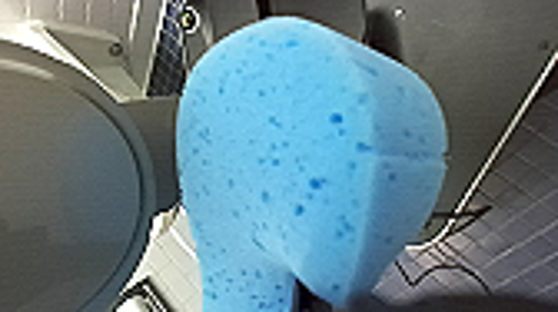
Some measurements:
The spot at pixel (x=479, y=151) lies at roughly 0.371 meters from the camera.
The extra depth of the spot at pixel (x=181, y=230) over the spot at pixel (x=440, y=41) is 0.750 meters.
From the look of it, the spot at pixel (x=523, y=101) is 0.338 meters from the camera.
From the viewpoint of this photo, the spot at pixel (x=483, y=41) is 0.348 meters away.
Between the spot at pixel (x=483, y=41) and the spot at pixel (x=469, y=31), the distance is 0.020 meters.
